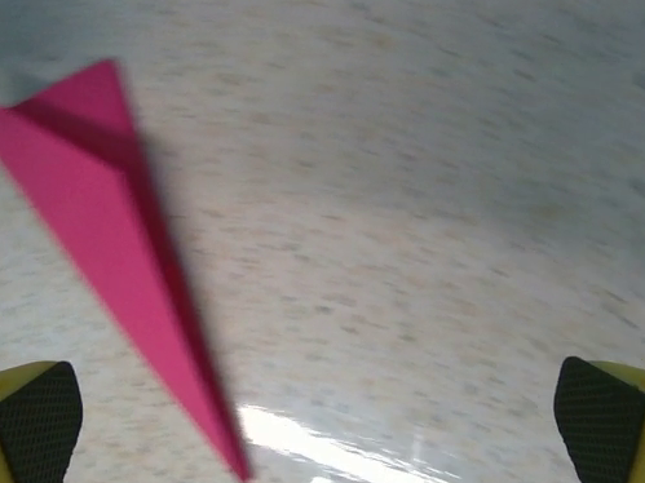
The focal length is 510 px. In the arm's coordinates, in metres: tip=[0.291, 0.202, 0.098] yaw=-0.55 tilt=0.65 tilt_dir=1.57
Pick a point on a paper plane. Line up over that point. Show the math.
Paper plane: at (96, 194)
Where the gripper would land: (414, 317)
Gap right in the picture ≈ -0.122 m
Gap up in the picture ≈ 0.047 m
Picture right, in the arm's axes = (cos(yaw), sin(yaw)) = (cos(-0.55), sin(-0.55)) = (0.853, -0.523)
Picture up, in the arm's axes = (-sin(yaw), cos(yaw)) = (0.523, 0.853)
Move = gap right · picture right + gap up · picture up = -0.122 · (0.853, -0.523) + 0.047 · (0.523, 0.853) = (-0.079, 0.104) m
New position = tip + move = (0.291, 0.202) + (-0.079, 0.104) = (0.212, 0.306) m
Length of the move = √((-0.079)² + 0.104²) = 0.131 m
Lined up before moving (within 0.02 m)? 0.131 ≥ 0.02, so no
